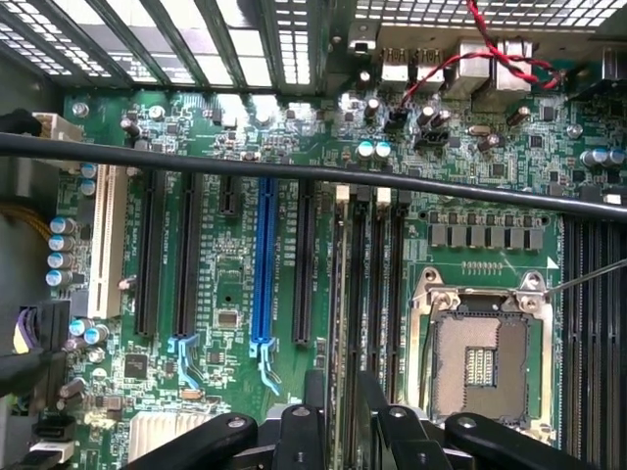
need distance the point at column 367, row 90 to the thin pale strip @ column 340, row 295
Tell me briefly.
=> Best guess: 11.2 cm.
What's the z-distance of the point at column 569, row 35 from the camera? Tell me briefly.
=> Around 17.8 cm.
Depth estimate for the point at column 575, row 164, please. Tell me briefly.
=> Depth: 20.9 cm.
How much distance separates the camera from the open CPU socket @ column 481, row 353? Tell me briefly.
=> Looks like 20.2 cm.
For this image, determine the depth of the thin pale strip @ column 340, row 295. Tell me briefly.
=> Estimated at 20.4 cm.
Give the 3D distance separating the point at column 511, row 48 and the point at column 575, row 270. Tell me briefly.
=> Just about 11.9 cm.
